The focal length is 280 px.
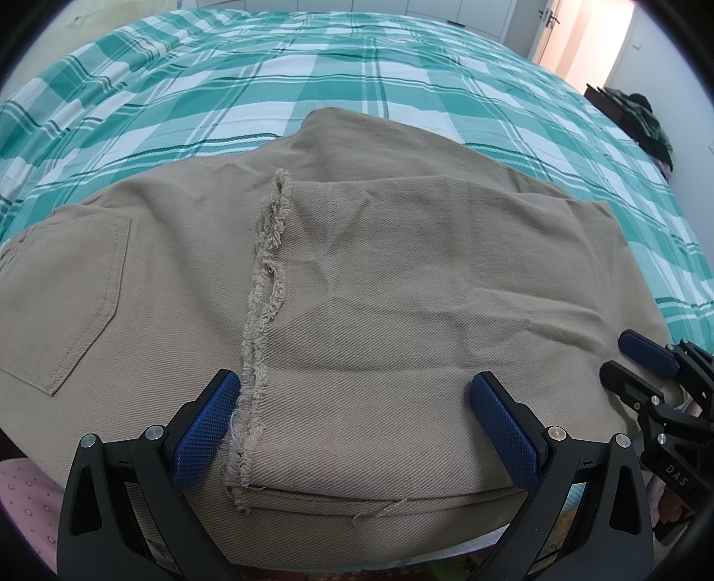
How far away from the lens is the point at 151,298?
0.353 feet

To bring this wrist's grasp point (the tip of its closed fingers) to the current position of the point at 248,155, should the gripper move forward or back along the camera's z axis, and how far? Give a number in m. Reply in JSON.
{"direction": "forward", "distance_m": 0.040}

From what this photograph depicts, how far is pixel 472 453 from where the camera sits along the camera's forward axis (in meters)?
0.084

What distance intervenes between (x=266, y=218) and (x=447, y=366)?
0.114 metres

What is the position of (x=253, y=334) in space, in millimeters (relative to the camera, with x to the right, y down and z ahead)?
(-41, 16, 107)

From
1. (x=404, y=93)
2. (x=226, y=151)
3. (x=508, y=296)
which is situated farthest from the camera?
(x=404, y=93)

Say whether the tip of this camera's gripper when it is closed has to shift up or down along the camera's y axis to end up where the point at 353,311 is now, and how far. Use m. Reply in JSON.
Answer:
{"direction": "up", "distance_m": 0.028}

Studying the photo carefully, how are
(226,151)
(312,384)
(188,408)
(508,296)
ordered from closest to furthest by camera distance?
(188,408)
(312,384)
(508,296)
(226,151)

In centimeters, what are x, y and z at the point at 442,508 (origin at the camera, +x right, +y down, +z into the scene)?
(3.4, 8.0, 7.6)

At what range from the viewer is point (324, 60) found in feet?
1.032

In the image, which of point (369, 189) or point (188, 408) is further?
point (369, 189)

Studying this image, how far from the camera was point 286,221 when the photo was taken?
0.134 metres

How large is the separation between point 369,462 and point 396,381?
3.4 cm

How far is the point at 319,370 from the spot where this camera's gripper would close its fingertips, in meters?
0.031

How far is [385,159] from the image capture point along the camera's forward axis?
0.167 meters

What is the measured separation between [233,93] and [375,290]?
1.078 feet

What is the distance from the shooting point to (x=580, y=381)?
9.8 centimetres

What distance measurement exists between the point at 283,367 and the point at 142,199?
0.160m

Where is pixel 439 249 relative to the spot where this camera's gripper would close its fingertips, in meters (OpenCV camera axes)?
(0.045, -0.059, 0.005)

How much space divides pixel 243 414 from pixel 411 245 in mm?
108

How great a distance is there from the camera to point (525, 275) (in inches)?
5.22

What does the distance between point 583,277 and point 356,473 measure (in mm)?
176

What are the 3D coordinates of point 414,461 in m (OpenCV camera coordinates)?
(0.021, 0.058, 0.082)

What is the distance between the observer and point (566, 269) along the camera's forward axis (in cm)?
13.7

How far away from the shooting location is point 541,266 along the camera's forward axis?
137 millimetres

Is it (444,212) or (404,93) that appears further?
(404,93)
